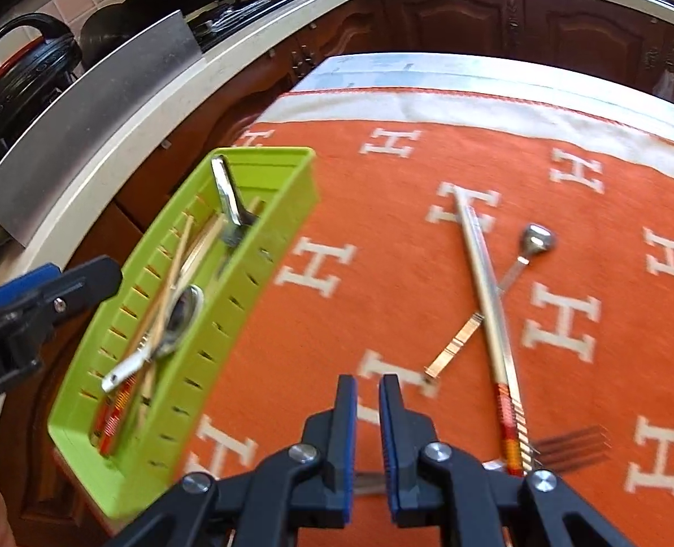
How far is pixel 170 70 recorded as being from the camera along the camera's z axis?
368 millimetres

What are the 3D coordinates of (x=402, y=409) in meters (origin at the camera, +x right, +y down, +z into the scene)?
(0.019, 0.040, 0.096)

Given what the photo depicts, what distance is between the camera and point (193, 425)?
20.4 cm

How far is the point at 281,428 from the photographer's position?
0.19 m

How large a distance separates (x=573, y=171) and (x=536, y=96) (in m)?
0.15

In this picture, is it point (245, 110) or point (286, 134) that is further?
point (245, 110)

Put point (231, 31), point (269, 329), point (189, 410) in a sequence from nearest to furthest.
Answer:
point (189, 410), point (269, 329), point (231, 31)

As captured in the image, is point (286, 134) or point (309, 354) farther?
point (286, 134)

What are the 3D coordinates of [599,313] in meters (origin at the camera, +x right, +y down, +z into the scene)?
(0.163, 0.022, 0.169)

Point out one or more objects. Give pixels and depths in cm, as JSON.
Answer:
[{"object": "metal fork", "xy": [572, 447], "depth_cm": 13.5}, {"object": "orange H-patterned cloth", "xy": [646, 273], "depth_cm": 17.0}, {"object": "green utensil tray", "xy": [273, 238], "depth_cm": 24.4}, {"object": "small metal spoon", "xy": [535, 238], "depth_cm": 20.6}]

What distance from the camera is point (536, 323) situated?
18.0 centimetres

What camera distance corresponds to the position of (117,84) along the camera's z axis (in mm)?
309

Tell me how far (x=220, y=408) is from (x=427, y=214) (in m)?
0.20

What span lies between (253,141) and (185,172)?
4.16 inches

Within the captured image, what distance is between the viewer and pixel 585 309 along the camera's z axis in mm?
174

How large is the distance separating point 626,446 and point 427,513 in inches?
6.20

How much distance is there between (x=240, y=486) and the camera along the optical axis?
6.9cm

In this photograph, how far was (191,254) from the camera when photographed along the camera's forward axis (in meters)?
0.28
